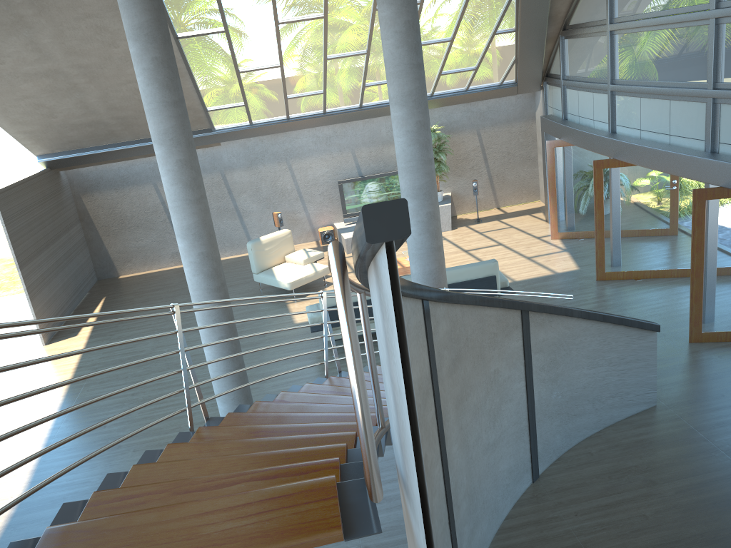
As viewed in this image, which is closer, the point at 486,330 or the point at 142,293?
the point at 486,330

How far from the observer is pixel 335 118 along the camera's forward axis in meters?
13.3

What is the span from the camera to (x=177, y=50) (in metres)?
9.95

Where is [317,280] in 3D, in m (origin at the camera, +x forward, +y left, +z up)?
(12.40, 0.94, -0.12)

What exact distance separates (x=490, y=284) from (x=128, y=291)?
26.5ft

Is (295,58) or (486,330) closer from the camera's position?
(486,330)

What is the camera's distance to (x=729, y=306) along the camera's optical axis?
7728 millimetres

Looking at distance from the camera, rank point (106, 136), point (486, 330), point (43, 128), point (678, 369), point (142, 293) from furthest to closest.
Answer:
point (142, 293), point (106, 136), point (43, 128), point (678, 369), point (486, 330)

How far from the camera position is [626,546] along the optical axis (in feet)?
16.6

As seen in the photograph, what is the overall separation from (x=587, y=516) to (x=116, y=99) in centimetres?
984

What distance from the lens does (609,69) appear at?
32.1ft

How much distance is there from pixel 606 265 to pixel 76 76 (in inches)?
355

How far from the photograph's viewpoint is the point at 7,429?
27.5 ft

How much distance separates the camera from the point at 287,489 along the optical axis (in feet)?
6.86

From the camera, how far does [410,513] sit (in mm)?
1916

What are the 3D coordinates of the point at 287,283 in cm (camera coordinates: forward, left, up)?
(1133, 140, -17)

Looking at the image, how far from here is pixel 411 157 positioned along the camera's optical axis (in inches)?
248

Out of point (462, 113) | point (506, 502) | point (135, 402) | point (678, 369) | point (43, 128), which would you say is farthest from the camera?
point (462, 113)

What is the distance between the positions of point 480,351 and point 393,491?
6.70 ft

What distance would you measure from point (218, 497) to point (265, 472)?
33 centimetres

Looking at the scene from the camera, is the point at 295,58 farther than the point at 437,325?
Yes

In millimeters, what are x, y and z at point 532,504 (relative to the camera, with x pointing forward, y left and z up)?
(5652, -1488, -2055)

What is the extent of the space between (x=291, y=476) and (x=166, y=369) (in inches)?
300
